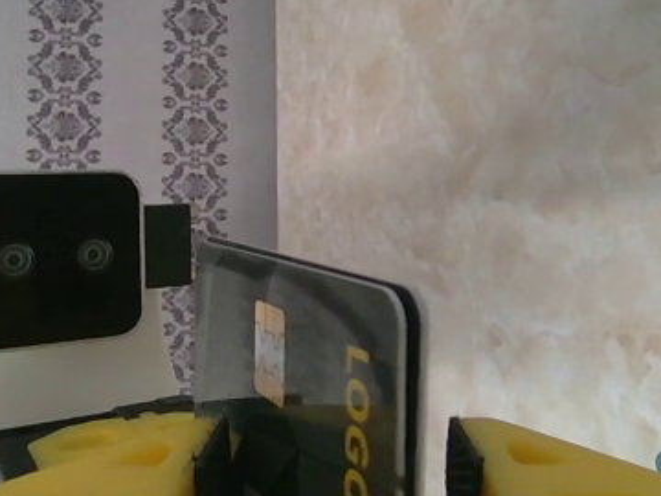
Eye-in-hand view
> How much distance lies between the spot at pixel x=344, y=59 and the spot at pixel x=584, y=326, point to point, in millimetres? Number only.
323
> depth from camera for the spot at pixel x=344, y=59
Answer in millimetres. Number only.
577
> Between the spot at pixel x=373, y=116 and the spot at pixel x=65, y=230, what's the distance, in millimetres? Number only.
379
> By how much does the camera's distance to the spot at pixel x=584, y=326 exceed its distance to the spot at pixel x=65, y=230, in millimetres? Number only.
161
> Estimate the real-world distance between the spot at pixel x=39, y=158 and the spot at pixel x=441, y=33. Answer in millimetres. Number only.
448
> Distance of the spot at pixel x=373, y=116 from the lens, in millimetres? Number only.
531
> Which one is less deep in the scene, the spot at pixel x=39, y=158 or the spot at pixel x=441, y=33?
spot at pixel x=441, y=33
